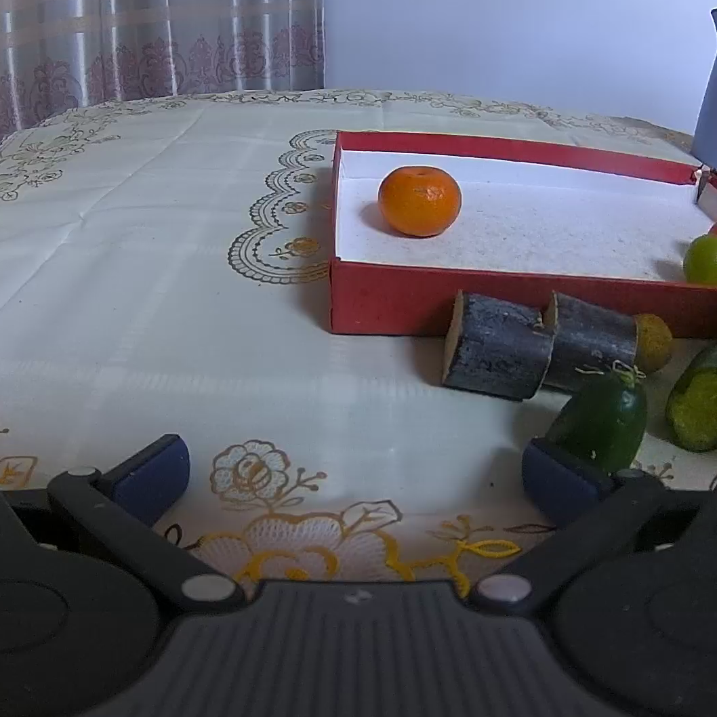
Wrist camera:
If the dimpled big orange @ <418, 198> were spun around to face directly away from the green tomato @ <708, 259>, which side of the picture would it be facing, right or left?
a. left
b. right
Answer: a
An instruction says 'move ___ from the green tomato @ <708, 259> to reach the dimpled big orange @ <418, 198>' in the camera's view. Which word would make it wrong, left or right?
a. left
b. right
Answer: b
